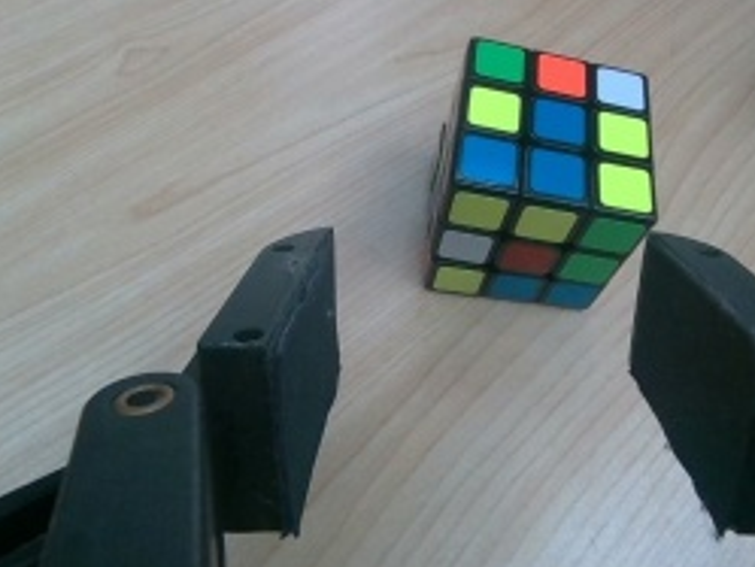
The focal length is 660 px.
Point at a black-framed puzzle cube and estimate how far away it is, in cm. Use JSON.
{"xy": [547, 168], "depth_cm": 17.4}
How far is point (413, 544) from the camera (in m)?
0.178
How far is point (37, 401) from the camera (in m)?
0.180
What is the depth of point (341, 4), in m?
0.274
